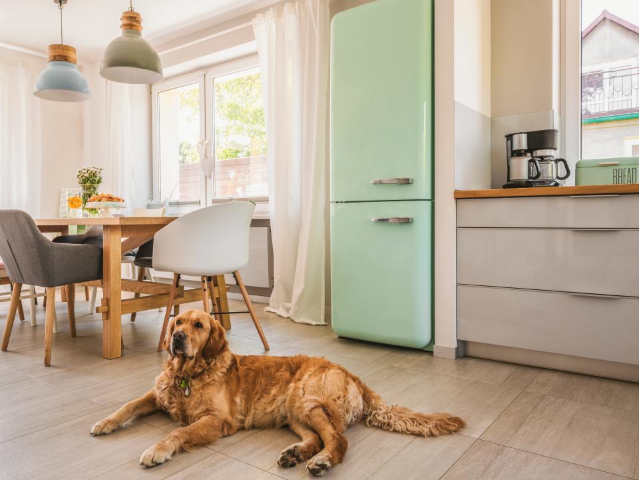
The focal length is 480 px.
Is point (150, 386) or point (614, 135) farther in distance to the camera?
point (614, 135)

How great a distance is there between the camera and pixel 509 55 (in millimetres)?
2848

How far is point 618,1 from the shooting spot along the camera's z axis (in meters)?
2.68

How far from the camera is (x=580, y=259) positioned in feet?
7.09

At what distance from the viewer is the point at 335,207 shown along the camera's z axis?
9.41 feet

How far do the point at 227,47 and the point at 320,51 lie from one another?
136 cm

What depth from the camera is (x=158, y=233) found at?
2.63 meters

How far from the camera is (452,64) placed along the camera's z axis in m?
2.47

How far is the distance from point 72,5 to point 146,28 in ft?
2.40

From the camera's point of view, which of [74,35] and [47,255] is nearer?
[47,255]

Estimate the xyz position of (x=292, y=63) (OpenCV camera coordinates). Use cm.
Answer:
(-21, -135, 365)

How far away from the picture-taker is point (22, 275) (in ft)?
8.42

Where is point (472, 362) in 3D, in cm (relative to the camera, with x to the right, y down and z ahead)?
(78, 62, 244)

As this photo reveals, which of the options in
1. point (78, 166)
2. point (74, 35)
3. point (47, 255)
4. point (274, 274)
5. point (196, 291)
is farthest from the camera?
point (78, 166)

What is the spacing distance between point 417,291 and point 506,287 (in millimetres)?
441

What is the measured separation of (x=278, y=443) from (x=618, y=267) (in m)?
1.61

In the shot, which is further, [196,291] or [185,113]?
[185,113]

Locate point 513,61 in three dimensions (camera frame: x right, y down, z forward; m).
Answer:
(1.15, -1.06, 2.83)

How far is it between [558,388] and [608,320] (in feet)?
1.24

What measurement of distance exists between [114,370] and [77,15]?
3.51m

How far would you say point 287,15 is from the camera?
3.67m

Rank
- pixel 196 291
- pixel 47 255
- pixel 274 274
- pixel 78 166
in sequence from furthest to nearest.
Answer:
1. pixel 78 166
2. pixel 274 274
3. pixel 196 291
4. pixel 47 255

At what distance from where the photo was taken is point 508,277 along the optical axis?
2.34 meters
